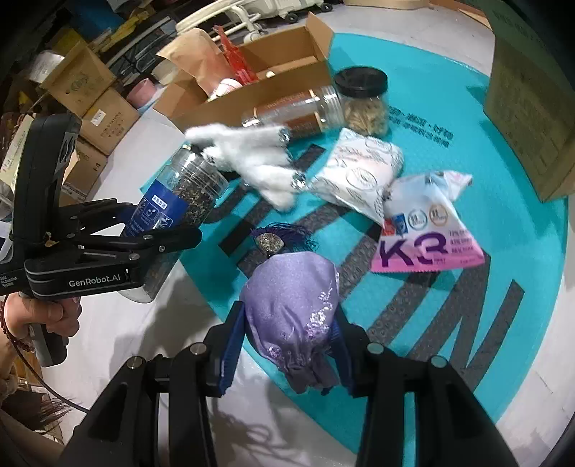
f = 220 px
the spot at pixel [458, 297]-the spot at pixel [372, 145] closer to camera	spot at pixel [458, 297]
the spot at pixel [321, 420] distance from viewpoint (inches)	5
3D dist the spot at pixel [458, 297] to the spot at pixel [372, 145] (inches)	7
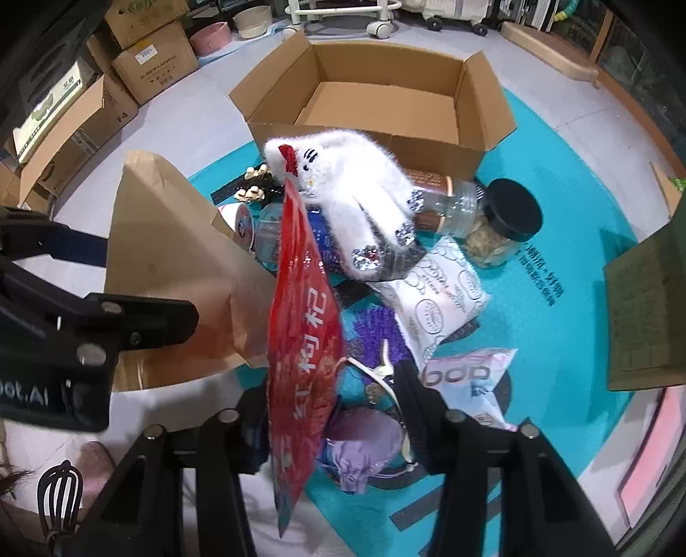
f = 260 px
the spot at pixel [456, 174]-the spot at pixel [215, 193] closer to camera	spot at pixel [456, 174]
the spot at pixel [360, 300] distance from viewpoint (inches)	8
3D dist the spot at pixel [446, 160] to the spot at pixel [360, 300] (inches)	6
